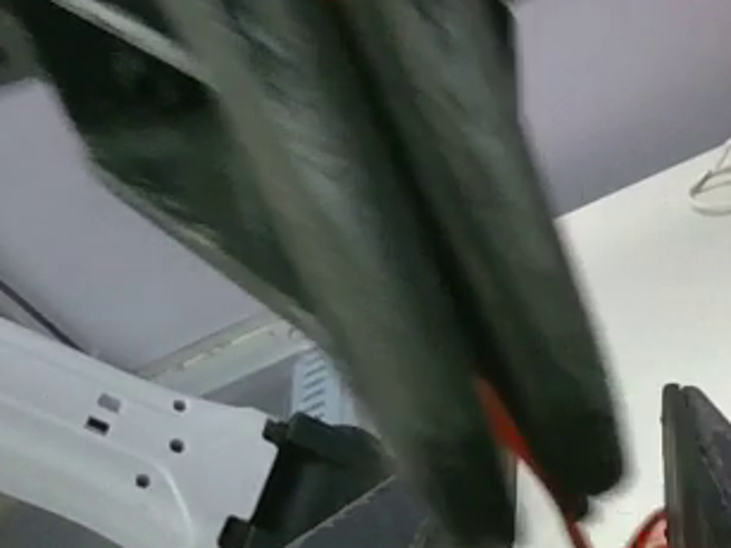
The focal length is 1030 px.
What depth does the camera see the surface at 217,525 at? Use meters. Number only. 0.417
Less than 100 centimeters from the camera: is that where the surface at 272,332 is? yes
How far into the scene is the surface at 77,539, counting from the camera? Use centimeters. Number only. 73.4
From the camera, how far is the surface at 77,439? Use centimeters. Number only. 41.5
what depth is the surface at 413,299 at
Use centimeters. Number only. 6.5
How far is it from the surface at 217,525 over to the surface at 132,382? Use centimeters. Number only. 6.6
